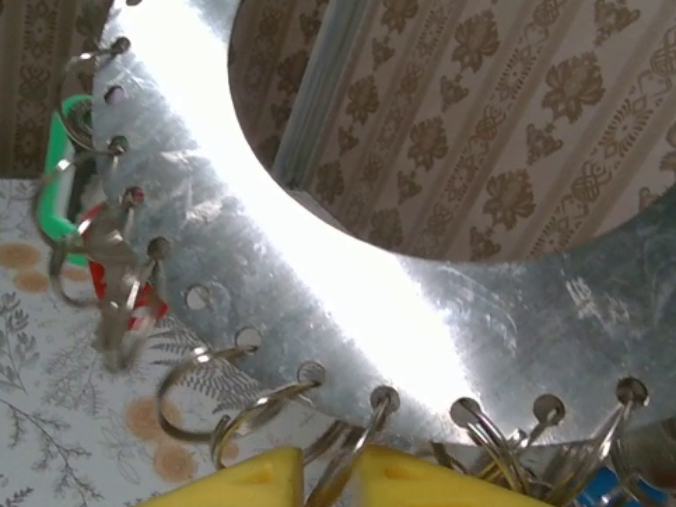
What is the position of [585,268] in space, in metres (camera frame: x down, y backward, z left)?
(0.002, -0.081, -0.036)

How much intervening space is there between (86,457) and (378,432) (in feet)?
1.097

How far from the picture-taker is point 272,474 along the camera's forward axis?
7.9 cm

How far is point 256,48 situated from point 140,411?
551 millimetres

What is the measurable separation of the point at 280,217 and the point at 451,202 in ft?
2.080

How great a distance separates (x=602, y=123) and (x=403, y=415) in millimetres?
572

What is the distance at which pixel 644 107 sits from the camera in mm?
535

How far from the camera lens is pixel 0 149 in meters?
0.640

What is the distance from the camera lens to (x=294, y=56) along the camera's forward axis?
811 mm

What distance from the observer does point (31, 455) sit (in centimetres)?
33.2

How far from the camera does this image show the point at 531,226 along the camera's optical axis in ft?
2.043

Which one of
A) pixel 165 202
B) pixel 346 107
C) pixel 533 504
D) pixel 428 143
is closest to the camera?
pixel 533 504

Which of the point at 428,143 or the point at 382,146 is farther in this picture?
the point at 382,146

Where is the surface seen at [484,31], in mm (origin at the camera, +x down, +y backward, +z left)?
(-265, -660, -176)

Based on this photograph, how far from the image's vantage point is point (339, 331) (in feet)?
0.270

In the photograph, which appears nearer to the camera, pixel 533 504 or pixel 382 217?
pixel 533 504

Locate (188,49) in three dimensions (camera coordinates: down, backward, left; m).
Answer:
(-0.038, -0.102, 0.028)

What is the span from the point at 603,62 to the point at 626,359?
57.6cm

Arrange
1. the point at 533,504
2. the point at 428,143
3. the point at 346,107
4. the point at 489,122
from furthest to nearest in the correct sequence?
the point at 346,107
the point at 428,143
the point at 489,122
the point at 533,504

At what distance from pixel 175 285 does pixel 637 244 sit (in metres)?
0.071

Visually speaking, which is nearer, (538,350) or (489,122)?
(538,350)

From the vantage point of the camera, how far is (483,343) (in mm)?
79

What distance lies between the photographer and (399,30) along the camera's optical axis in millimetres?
758
